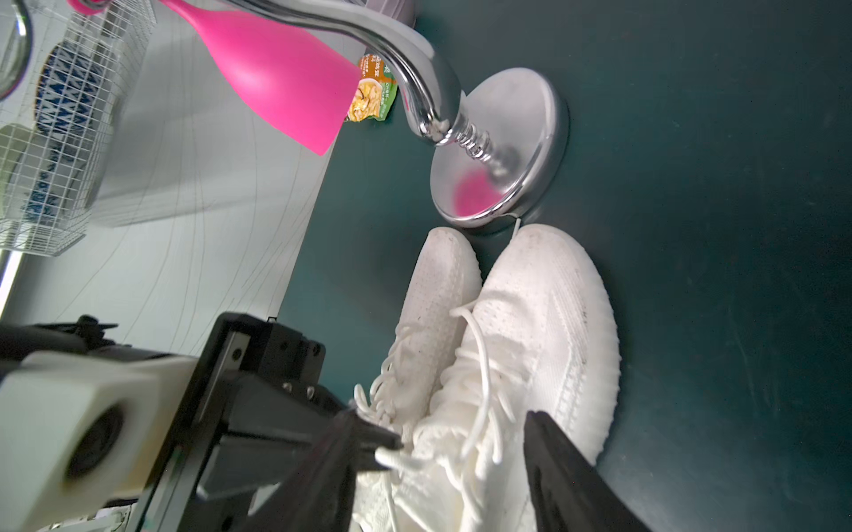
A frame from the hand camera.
- Relative to my gripper, is the shoe at pixel (539, 333) on the left or the right?
- Right
- Tool tip moves 0.046 m along its heading. Still short of the shoe at pixel (539, 333) afterwards? True or false?
- True
